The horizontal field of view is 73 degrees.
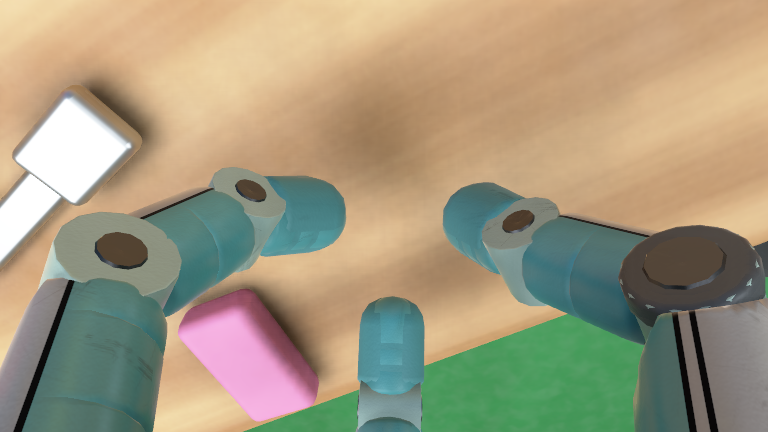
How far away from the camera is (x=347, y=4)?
4.92 inches

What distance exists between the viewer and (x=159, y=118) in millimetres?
142

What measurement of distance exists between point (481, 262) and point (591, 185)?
0.054m

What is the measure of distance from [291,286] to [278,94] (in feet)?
0.212

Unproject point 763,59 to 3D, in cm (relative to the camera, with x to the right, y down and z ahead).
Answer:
(9.4, -3.9, 12.9)

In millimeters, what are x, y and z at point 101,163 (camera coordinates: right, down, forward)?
(-74, -14, 137)

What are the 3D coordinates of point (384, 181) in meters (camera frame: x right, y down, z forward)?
(0.000, -0.010, 0.149)

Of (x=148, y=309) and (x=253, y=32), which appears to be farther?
(x=253, y=32)

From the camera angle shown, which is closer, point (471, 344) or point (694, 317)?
point (694, 317)

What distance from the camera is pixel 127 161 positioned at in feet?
0.488

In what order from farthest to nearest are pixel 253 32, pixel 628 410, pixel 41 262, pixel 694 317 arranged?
pixel 628 410 > pixel 41 262 > pixel 253 32 > pixel 694 317

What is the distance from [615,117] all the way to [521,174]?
2.8 cm

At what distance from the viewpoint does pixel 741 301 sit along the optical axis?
0.067 meters

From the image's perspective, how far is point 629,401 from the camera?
4.378 ft

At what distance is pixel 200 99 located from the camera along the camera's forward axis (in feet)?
0.454

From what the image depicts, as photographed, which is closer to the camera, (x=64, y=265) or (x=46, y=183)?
(x=64, y=265)

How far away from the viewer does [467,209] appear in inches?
4.59

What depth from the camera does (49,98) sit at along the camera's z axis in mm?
140

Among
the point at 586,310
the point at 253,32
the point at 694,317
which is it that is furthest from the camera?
the point at 253,32

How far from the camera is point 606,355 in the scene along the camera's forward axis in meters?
1.253

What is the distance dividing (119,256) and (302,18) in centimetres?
7.7

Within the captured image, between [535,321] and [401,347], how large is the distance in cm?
6.2

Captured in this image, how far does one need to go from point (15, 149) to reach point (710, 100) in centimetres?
18.2
